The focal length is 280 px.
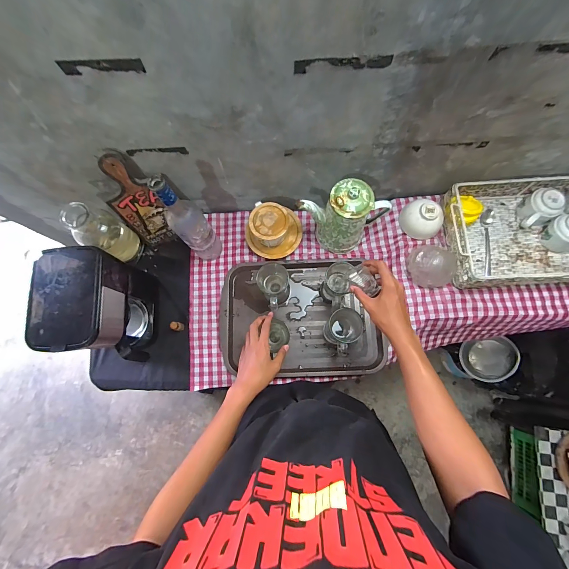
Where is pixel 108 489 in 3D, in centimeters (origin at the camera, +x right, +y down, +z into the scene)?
(-83.9, 97.8, 135.9)

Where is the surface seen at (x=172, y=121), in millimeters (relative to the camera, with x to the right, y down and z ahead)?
(-206, -300, 523)

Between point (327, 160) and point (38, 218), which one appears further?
point (38, 218)

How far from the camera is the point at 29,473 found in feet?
4.440

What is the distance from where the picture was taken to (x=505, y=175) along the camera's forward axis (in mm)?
722

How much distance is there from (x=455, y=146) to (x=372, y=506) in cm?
68.9

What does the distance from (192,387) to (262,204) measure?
0.508 m

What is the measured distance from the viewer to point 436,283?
2.369ft

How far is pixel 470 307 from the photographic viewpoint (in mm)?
723

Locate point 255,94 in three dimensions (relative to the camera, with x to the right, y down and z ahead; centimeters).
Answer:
(-4.9, -32.0, 47.9)

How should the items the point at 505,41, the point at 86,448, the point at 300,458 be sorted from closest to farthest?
the point at 300,458 → the point at 505,41 → the point at 86,448

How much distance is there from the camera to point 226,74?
1.444 ft

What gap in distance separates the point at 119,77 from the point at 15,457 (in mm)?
1813

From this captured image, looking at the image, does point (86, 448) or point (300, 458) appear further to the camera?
point (86, 448)

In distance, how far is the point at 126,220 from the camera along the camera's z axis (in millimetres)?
724

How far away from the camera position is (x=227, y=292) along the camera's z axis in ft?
2.553

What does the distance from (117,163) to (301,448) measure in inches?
25.23

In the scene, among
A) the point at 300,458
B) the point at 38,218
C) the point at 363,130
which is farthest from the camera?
the point at 38,218

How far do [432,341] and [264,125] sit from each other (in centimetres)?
68.8

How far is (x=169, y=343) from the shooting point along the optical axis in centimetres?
76.0

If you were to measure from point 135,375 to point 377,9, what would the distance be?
2.840ft

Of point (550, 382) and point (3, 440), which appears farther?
point (3, 440)

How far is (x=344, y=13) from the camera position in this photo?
1.208 ft
